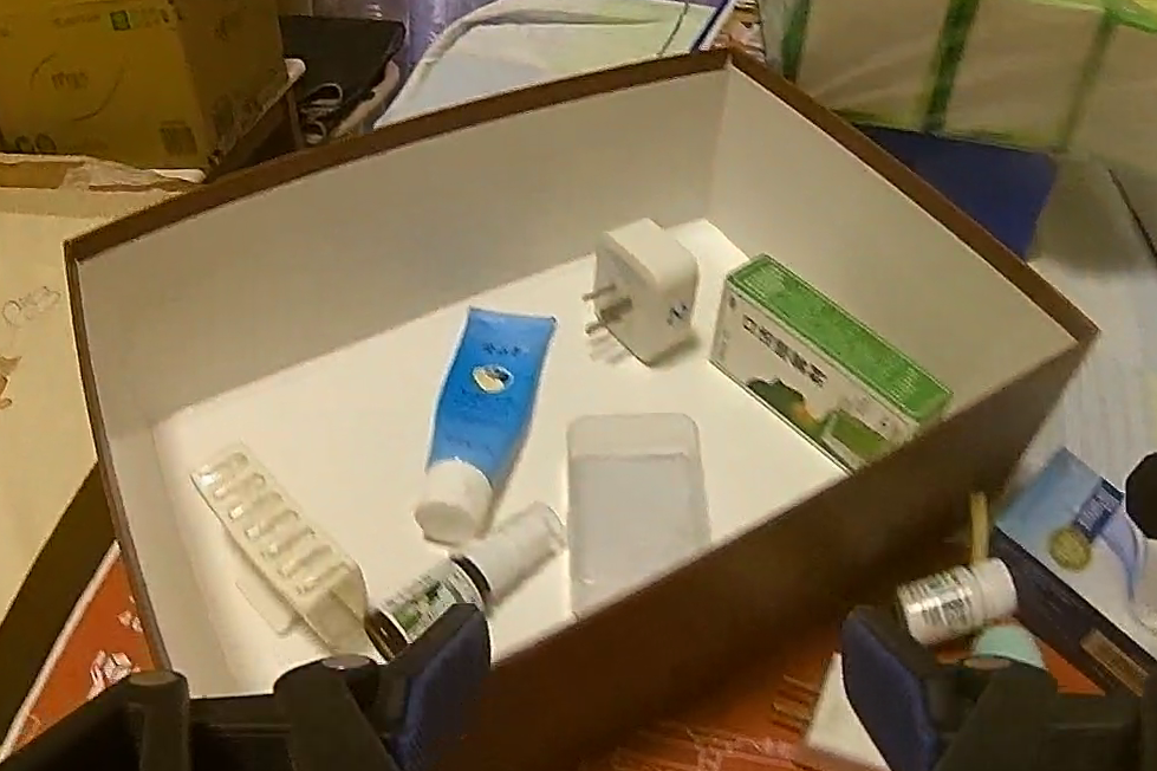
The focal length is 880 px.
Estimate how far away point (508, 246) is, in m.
0.446
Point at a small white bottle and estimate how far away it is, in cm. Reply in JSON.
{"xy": [953, 596], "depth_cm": 33.7}
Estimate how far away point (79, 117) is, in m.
0.964
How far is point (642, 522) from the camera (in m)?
0.377
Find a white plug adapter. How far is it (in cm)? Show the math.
Location: (644, 287)
Edge pixels: (638, 359), (650, 220)
Apparent size = √((650 - 638)² + (359 - 220)²) = 140 px
Physical size ≈ 6.9 cm
Depth = focal length × physical size / apparent size = 880 × 6.9 / 140 = 43.4 cm
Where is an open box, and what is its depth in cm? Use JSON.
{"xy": [749, 602], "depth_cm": 28.0}
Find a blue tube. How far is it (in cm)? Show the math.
Location: (480, 414)
Edge pixels: (433, 414), (526, 438)
Apparent size = √((526 - 433)² + (438 - 414)²) = 96 px
Physical size ≈ 4.3 cm
Depth = focal length × physical size / apparent size = 880 × 4.3 / 96 = 39.4 cm
